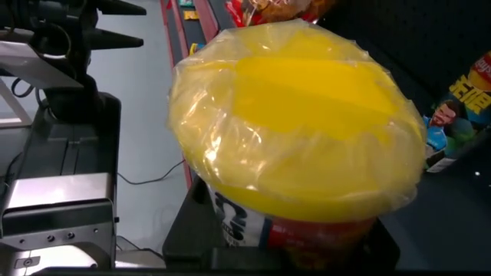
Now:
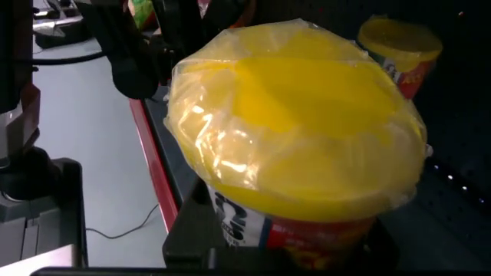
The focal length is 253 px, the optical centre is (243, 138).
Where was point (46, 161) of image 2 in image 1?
[93, 90]
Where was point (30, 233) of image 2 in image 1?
[70, 153]
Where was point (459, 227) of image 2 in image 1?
out of view
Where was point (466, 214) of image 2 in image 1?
out of view
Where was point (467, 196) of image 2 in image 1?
out of view
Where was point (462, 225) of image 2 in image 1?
out of view
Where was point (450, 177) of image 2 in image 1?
out of view
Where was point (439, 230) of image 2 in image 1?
out of view
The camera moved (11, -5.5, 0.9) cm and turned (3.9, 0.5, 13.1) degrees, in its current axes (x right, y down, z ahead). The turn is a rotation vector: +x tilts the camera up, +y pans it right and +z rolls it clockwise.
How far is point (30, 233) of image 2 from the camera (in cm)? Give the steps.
Match in image 1: (70, 153)
Lens distortion: small
With the camera's turn undone = (70, 153) rotated by (-3.9, -0.5, -13.1) degrees = (75, 210)
Disparity in x = 75 − 30 = 45 px
Pixels from centre = 75 − 243 = -168 px
Depth = (focal length × move right − pixels from centre × move ahead) ÷ disparity = (253 × 11 − (-168) × 0.9) ÷ 45 = (2783 − (-151.2)) ÷ 45 = 2934.2 ÷ 45 = 65.2 cm
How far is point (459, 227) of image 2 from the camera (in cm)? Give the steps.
Match in image 1: out of view, so can't triangulate
Estimated depth ≈ 29.4 cm
